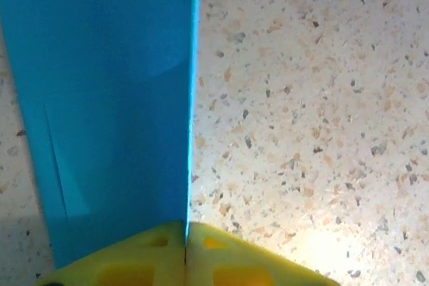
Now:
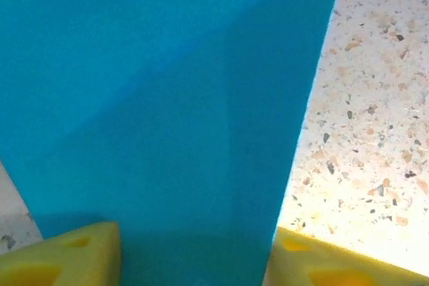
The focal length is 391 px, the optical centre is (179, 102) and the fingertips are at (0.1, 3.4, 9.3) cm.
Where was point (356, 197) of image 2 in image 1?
[270, 170]
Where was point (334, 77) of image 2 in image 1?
[255, 57]
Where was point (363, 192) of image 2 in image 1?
[276, 165]
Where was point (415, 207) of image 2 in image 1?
[320, 179]
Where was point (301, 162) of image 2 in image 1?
[221, 137]
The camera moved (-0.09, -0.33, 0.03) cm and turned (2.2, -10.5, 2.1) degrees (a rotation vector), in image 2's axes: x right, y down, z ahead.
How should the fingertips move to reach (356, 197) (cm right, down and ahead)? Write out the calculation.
Match in image 1: (270, 170)
Lens distortion: small
Corrected for the turn = (270, 170) rotated by (-2.2, 10.5, -2.1) degrees = (354, 185)
Parallax in y = 185 - 197 = -12 px
Pixels from centre = 185 - 102 = 83 px
Depth = (focal length * move down - pixels from centre * move ahead) / parallax = (391 * (-0.33) - 83 * 0.03) / (-12) = (-129.03 - 2.49) / (-12) = -131.52 / (-12) = 11.0 cm
Right of the camera = (x - centre x) * depth / focal length = (356 - 179) * 11.0 / 391 = 5.0 cm
Down from the camera = (y - centre y) * depth / focal length = (197 - 102) * 11.0 / 391 = 2.7 cm
Offset = (right, down, depth) - fingertips = (5.0, 2.7, 11.0) - (0.1, 3.4, 9.3) = (4.9, -0.7, 1.7) cm
Between the fingers? no
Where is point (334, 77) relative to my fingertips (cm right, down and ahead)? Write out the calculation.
Match in image 1: (255, 57)
Lens distortion: small
Corrected for the turn = (255, 57) rotated by (-2.2, 10.5, -2.1) degrees = (331, 66)
Parallax in y = 66 - 77 = -11 px
Pixels from centre = 66 - 102 = -36 px
Depth = (focal length * move down - pixels from centre * move ahead) / parallax = (391 * (-0.33) - (-36) * 0.03) / (-11) = (-129.03 - (-1.08)) / (-11) = -127.95 / (-11) = 11.6 cm
Right of the camera = (x - centre x) * depth / focal length = (334 - 179) * 11.6 / 391 = 4.6 cm
Down from the camera = (y - centre y) * depth / focal length = (77 - 102) * 11.6 / 391 = -0.7 cm
Offset = (right, down, depth) - fingertips = (4.6, -0.7, 11.6) - (0.1, 3.4, 9.3) = (4.5, -4.1, 2.3) cm
Between the fingers? no
